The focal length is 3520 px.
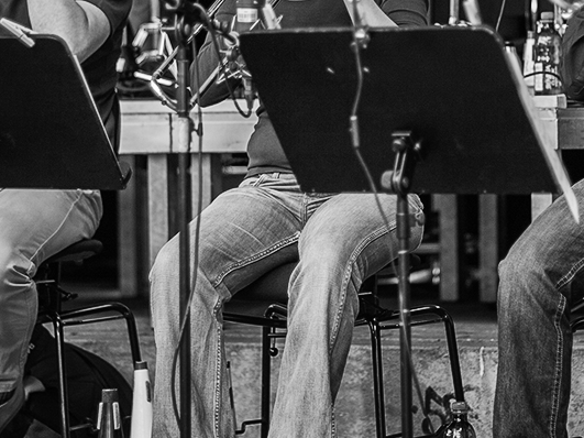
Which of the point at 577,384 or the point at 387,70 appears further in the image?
the point at 577,384

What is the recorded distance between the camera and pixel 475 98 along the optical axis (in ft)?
21.4

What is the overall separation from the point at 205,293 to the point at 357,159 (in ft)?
3.78

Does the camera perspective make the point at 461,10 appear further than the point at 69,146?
Yes

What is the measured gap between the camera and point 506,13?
1198 centimetres

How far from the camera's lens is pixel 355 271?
25.7 ft

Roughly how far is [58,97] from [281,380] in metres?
0.99

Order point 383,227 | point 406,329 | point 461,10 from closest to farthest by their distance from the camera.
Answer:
point 406,329
point 383,227
point 461,10

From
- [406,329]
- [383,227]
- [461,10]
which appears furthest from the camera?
[461,10]

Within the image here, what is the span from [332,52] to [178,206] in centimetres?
305

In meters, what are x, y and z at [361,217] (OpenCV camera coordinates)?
(0.16, 0.00, 7.93)

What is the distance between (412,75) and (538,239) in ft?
4.45

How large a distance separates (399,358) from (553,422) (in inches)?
62.4

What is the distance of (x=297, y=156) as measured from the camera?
6999 mm

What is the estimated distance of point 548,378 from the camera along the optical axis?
7724mm

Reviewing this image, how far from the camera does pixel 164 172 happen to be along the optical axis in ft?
35.2

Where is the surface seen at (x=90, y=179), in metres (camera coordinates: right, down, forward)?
(-0.43, -0.08, 7.55)

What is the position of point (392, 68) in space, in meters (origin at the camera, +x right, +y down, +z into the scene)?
(0.19, -0.28, 6.55)

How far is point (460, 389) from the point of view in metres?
8.38

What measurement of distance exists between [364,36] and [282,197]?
1.91 metres

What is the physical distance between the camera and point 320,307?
7696 millimetres

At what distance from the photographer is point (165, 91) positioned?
9023 mm

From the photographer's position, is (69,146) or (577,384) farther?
(577,384)
